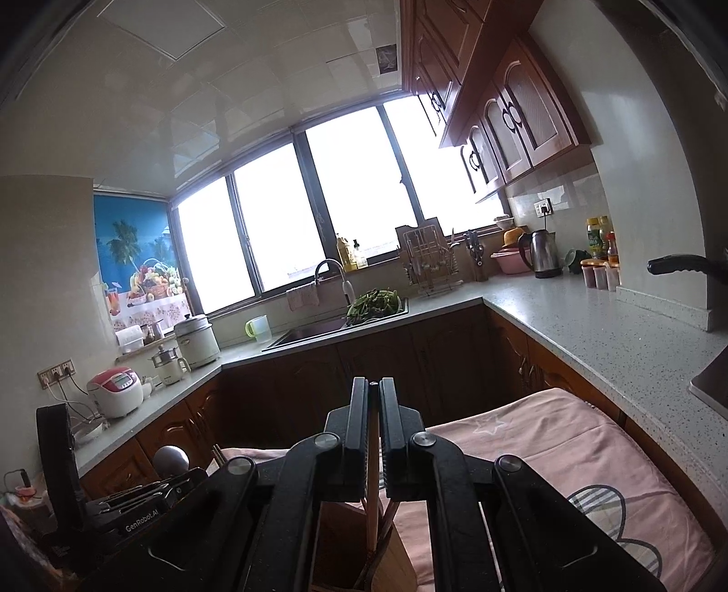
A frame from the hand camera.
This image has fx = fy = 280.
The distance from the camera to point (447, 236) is 5.4 feet.
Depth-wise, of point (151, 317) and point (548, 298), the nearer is point (548, 298).
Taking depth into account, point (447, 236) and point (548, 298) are 3.0 feet apart.
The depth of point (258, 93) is 4.0 feet.
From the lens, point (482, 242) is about 5.2 feet away.
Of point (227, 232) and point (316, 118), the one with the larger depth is point (227, 232).
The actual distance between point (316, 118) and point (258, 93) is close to 2.1 feet.
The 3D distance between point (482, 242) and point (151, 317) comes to 7.8 feet.
